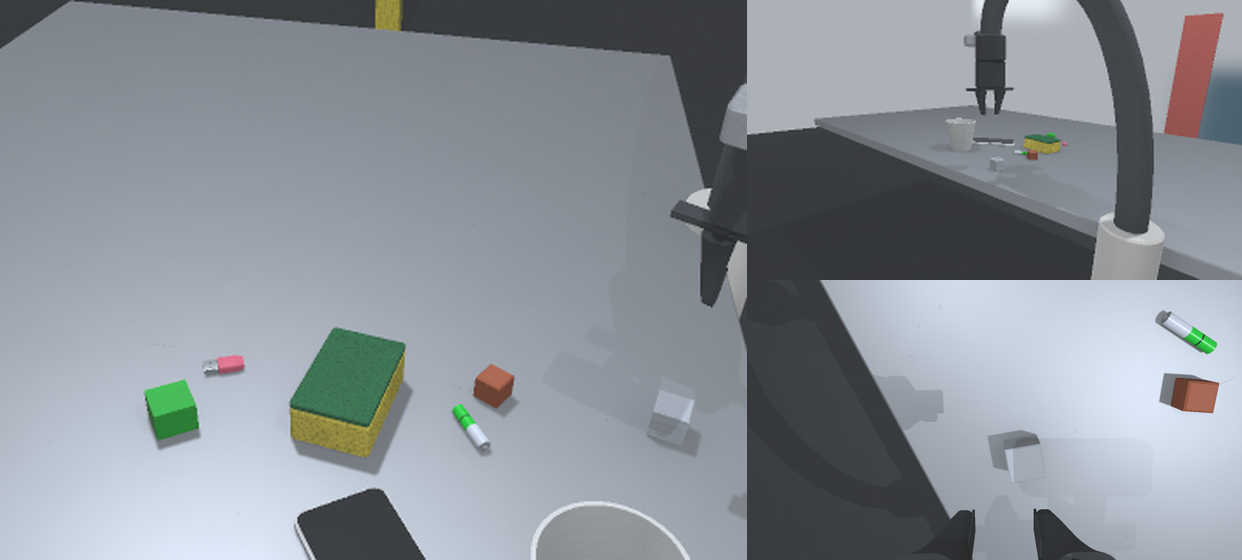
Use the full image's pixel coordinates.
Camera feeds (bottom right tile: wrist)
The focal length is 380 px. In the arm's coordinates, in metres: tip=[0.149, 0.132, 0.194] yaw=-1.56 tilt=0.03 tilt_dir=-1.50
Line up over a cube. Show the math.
Cube: at (1195, 395)
Spot straight below the gripper: (997, 438)
Error right in the image ~ 0.146 m
Error up in the image ~ 0.035 m
Image right, in the arm's axes = (cos(yaw), sin(yaw)) = (cos(-1.56), sin(-1.56)) = (0.011, -1.000)
Image up, in the arm's axes = (-sin(yaw), cos(yaw)) = (1.000, 0.011)
Move = error right * image right + error up * image up = 0.146 * (0.011, -1.000) + 0.035 * (1.000, 0.011) = (0.037, -0.146) m
New position = tip + move = (0.149, 0.132) + (0.037, -0.146) = (0.186, -0.014) m
Distance to move = sqrt(0.037**2 + (-0.146)**2) = 0.151 m
Lined up to begin with (within 0.02 m)? 0.151 >= 0.02, so no
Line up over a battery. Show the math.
Battery: at (1188, 332)
Spot straight below the gripper: (997, 438)
Error right in the image ~ 0.144 m
Error up in the image ~ 0.080 m
Image right, in the arm's axes = (cos(yaw), sin(yaw)) = (cos(-1.56), sin(-1.56)) = (0.011, -1.000)
Image up, in the arm's axes = (-sin(yaw), cos(yaw)) = (1.000, 0.011)
Move = error right * image right + error up * image up = 0.144 * (0.011, -1.000) + 0.080 * (1.000, 0.011) = (0.082, -0.143) m
New position = tip + move = (0.149, 0.132) + (0.082, -0.143) = (0.231, -0.011) m
Distance to move = sqrt(0.082**2 + (-0.143)**2) = 0.165 m
Lined up to begin with (within 0.02 m)? 0.165 >= 0.02, so no
